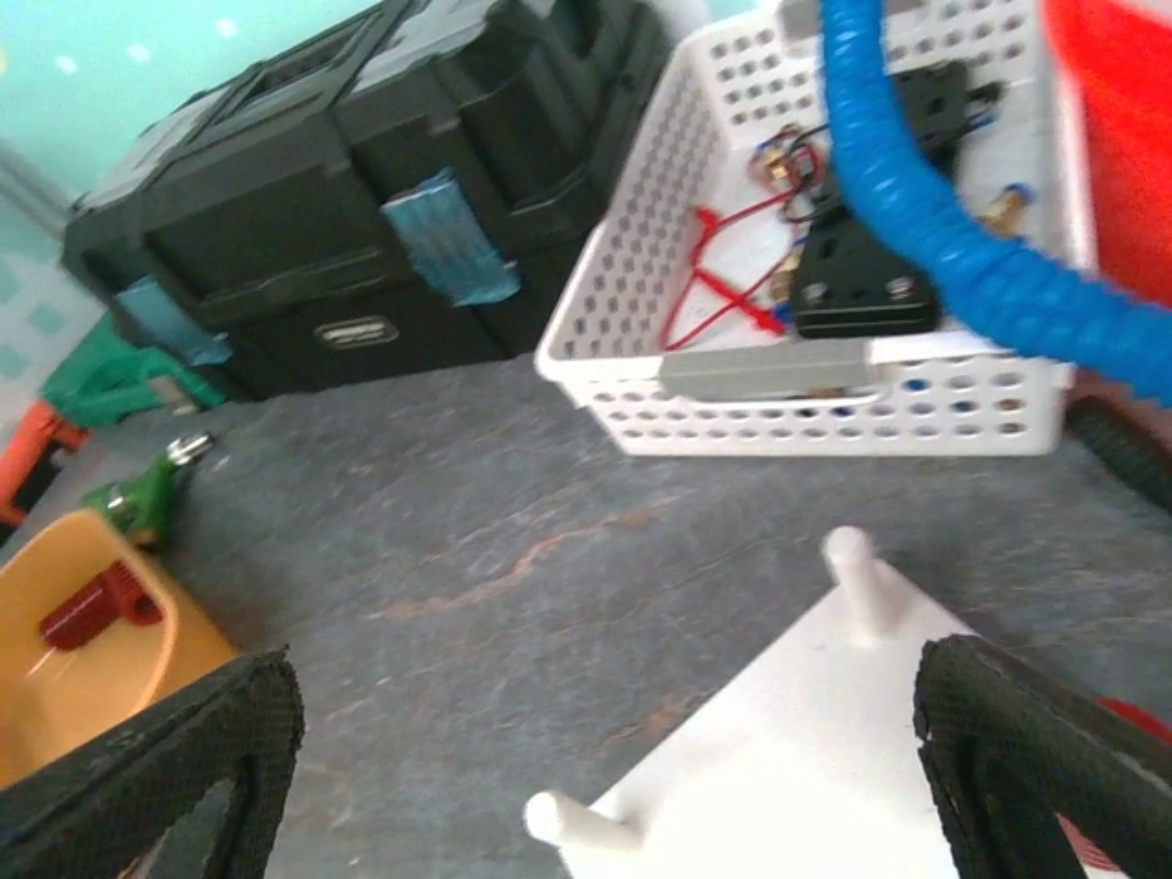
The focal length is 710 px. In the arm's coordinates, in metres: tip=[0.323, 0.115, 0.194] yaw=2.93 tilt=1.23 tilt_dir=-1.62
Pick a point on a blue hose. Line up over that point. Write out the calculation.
Blue hose: at (1019, 297)
Spot straight below the gripper: below the image
Offset right in the image ≈ 0.097 m
Offset up in the image ≈ 0.123 m
Image right, in the arm's axes = (cos(yaw), sin(yaw)) = (cos(2.93), sin(2.93)) = (-0.978, 0.210)
Image up, in the arm's axes = (-sin(yaw), cos(yaw)) = (-0.210, -0.978)
Move = offset right × image right + offset up × image up = 0.097 × (-0.978, 0.210) + 0.123 × (-0.210, -0.978) = (-0.121, -0.100) m
New position = tip + move = (0.323, 0.115) + (-0.121, -0.100) = (0.202, 0.015) m
Distance to move = √((-0.121)² + (-0.100)²) = 0.157 m
Lined up before moving (within 0.02 m)? 0.157 ≥ 0.02, so no
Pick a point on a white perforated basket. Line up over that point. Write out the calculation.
White perforated basket: at (942, 392)
Spot straight below the gripper: below the image
Offset right in the image ≈ 0.079 m
Offset up in the image ≈ 0.145 m
Image right, in the arm's axes = (cos(yaw), sin(yaw)) = (cos(2.93), sin(2.93)) = (-0.978, 0.210)
Image up, in the arm's axes = (-sin(yaw), cos(yaw)) = (-0.210, -0.978)
Move = offset right × image right + offset up × image up = 0.079 × (-0.978, 0.210) + 0.145 × (-0.210, -0.978) = (-0.108, -0.125) m
New position = tip + move = (0.323, 0.115) + (-0.108, -0.125) = (0.215, -0.010) m
Distance to move = √((-0.108)² + (-0.125)²) = 0.165 m
Lined up before moving (within 0.02 m)? 0.165 ≥ 0.02, so no
